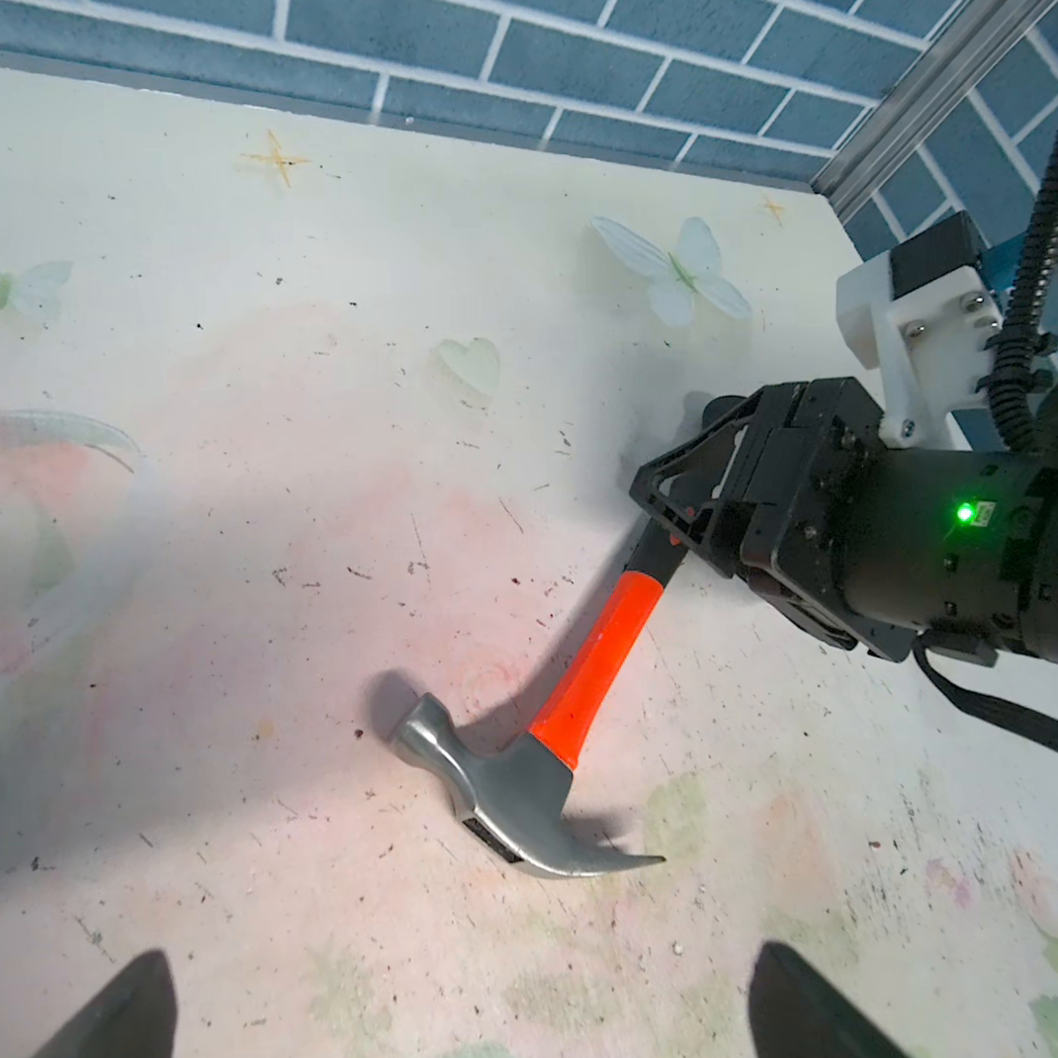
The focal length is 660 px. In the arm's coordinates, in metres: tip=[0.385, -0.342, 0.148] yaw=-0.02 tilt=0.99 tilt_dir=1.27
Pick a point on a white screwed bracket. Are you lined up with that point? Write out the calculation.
White screwed bracket: pixel (921, 324)
Where the gripper would land if it went straight down: (293, 948)
Offset right in the picture ≈ 0.174 m
Offset up in the picture ≈ 0.181 m
Picture right, in the arm's axes = (cos(yaw), sin(yaw)) = (cos(-0.02), sin(-0.02)) = (1.000, -0.020)
Picture up, in the arm's axes = (-sin(yaw), cos(yaw)) = (0.020, 1.000)
Move = offset right × picture right + offset up × picture up = 0.174 × (1.000, -0.020) + 0.181 × (0.020, 1.000) = (0.178, 0.178) m
Target = tip + move = (0.385, -0.342) + (0.178, 0.178) = (0.563, -0.164) m
Length of the move = √(0.178² + 0.178²) = 0.252 m
Lined up (within 0.02 m)? 0.252 ≥ 0.02, so no
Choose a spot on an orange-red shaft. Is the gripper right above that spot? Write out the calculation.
Orange-red shaft: pixel (597, 665)
Where the gripper would land if it went straight down: (293, 948)
Offset right in the picture ≈ 0.108 m
Offset up in the picture ≈ 0.093 m
Picture right, in the arm's axes = (cos(yaw), sin(yaw)) = (cos(-0.02), sin(-0.02)) = (1.000, -0.020)
Picture up, in the arm's axes = (-sin(yaw), cos(yaw)) = (0.020, 1.000)
Move = offset right × picture right + offset up × picture up = 0.108 × (1.000, -0.020) + 0.093 × (0.020, 1.000) = (0.110, 0.091) m
Target = tip + move = (0.385, -0.342) + (0.110, 0.091) = (0.495, -0.251) m
Length of the move = √(0.110² + 0.091²) = 0.143 m
Lined up (within 0.02 m)? 0.143 ≥ 0.02, so no
